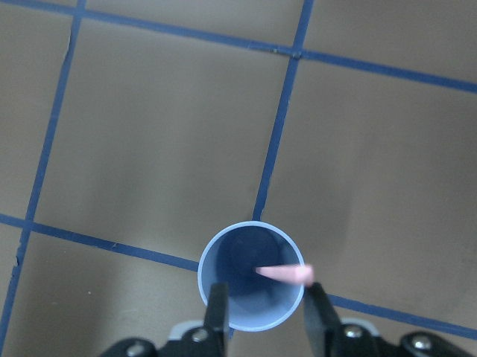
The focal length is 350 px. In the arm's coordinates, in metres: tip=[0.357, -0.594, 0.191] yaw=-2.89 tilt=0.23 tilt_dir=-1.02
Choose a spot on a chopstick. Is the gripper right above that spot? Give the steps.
Chopstick: pixel (288, 274)
Spot straight below the gripper: (266, 256)
Gap right in the image ≈ 0.018 m
Gap up in the image ≈ -0.010 m
Image right, in the arm's axes = (cos(yaw), sin(yaw)) = (cos(-2.89), sin(-2.89)) = (-0.969, -0.249)
Image up, in the arm's axes = (-sin(yaw), cos(yaw)) = (0.249, -0.969)
Move = gap right × image right + gap up × image up = 0.018 × (-0.969, -0.249) + (-0.010) × (0.249, -0.969) = (-0.020, 0.005) m
New position = tip + move = (0.357, -0.594) + (-0.020, 0.005) = (0.337, -0.589) m
Distance to move = √((-0.020)² + 0.005²) = 0.021 m
Lined up (within 0.02 m)? 0.021 ≥ 0.02, so no
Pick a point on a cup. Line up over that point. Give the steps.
Cup: pixel (239, 293)
Spot straight below the gripper: (266, 256)
Gap right in the image ≈ -0.025 m
Gap up in the image ≈ -0.029 m
Image right, in the arm's axes = (cos(yaw), sin(yaw)) = (cos(-2.89), sin(-2.89)) = (-0.969, -0.249)
Image up, in the arm's axes = (-sin(yaw), cos(yaw)) = (0.249, -0.969)
Move = gap right × image right + gap up × image up = -0.025 × (-0.969, -0.249) + (-0.029) × (0.249, -0.969) = (0.017, 0.034) m
New position = tip + move = (0.357, -0.594) + (0.017, 0.034) = (0.374, -0.560) m
Distance to move = √(0.017² + 0.034²) = 0.038 m
Already lined up (within 0.02 m)? 0.038 ≥ 0.02, so no
